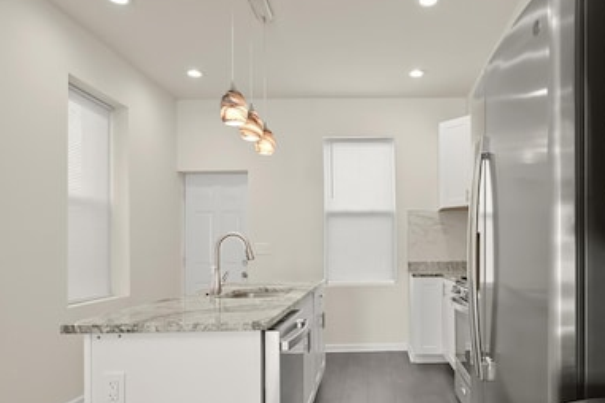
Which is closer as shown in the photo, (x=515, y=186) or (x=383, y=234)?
(x=515, y=186)

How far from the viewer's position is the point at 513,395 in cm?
117

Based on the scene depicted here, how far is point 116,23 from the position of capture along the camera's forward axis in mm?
4074

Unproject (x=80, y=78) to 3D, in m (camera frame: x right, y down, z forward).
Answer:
(-1.73, -0.96, 4.12)

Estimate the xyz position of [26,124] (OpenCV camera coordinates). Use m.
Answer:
(-1.82, -0.50, 3.49)

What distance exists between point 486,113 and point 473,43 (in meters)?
2.83

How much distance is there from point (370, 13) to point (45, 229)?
2.84 m

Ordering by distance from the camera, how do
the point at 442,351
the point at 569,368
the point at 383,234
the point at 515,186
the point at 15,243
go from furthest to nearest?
1. the point at 383,234
2. the point at 442,351
3. the point at 15,243
4. the point at 515,186
5. the point at 569,368

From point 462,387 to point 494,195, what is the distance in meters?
2.14

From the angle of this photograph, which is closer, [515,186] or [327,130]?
[515,186]

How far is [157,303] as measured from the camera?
8.07 feet

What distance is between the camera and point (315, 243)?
5.50 metres

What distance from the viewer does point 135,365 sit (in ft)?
5.74

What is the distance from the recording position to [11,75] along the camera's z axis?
3400 mm

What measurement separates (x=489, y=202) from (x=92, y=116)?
405 centimetres

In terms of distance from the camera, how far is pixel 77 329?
5.83 ft

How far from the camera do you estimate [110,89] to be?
4.54 meters

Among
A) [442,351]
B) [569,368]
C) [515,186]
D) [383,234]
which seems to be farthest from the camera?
[383,234]

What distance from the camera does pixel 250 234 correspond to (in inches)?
224

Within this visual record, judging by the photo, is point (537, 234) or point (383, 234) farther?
point (383, 234)

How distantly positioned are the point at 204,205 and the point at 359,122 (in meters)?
2.18

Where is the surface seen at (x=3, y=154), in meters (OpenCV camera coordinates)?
(-1.84, -0.28, 3.27)

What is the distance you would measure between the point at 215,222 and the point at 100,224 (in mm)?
1601
